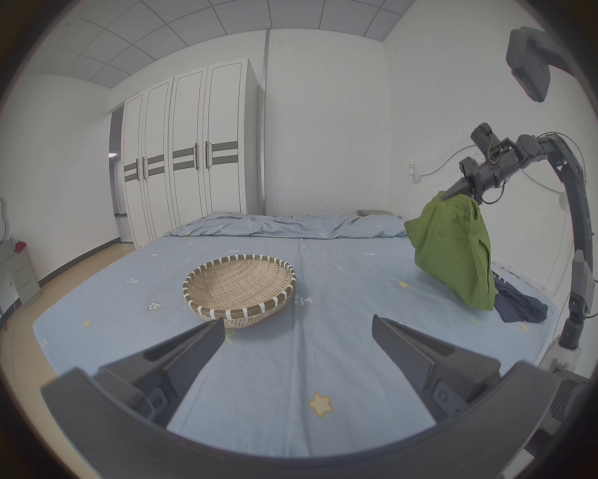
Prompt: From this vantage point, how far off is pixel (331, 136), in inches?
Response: It's roughly 64.8 inches from the lens.

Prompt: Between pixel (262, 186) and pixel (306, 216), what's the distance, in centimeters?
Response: Close to 93.7 centimeters.

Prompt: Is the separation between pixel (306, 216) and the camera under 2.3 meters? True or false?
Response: true

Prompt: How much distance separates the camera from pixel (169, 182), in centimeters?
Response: 125.3 centimeters.

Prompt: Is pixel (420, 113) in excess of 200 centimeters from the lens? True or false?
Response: false

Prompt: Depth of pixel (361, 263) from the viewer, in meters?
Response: It's 0.607 meters away.

